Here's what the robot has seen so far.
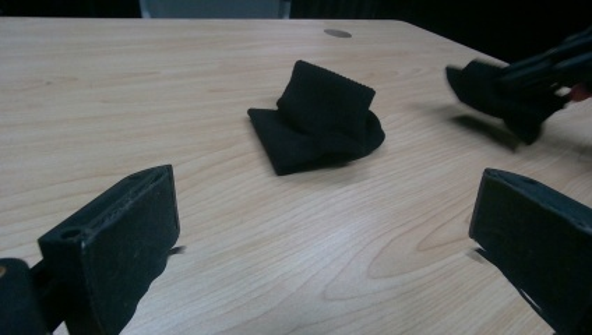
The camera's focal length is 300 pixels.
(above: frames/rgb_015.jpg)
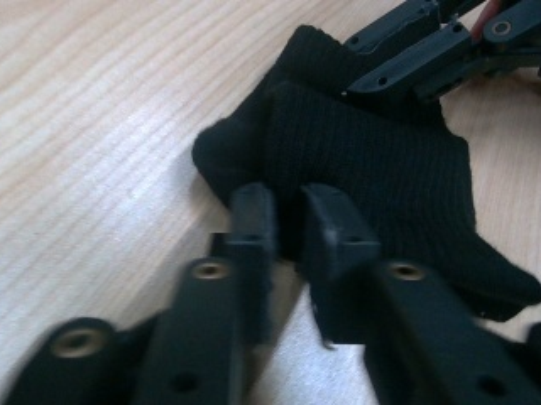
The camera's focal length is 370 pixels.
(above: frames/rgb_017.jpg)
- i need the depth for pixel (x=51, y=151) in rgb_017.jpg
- 10.6cm.
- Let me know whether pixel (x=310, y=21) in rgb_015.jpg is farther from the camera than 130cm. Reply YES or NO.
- NO.
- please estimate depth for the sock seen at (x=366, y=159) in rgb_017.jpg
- 10.2cm.
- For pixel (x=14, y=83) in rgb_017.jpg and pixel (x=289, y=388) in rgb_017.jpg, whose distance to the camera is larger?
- Pixel (x=14, y=83) in rgb_017.jpg.
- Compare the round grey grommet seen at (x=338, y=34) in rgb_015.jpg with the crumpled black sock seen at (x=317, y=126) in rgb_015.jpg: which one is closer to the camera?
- The crumpled black sock.
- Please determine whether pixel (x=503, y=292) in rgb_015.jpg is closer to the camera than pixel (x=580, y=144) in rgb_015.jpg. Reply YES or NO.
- YES.
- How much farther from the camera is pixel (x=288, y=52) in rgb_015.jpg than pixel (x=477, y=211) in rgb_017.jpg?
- 26.8cm.
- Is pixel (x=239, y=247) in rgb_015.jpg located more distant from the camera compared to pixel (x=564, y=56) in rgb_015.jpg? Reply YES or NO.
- NO.
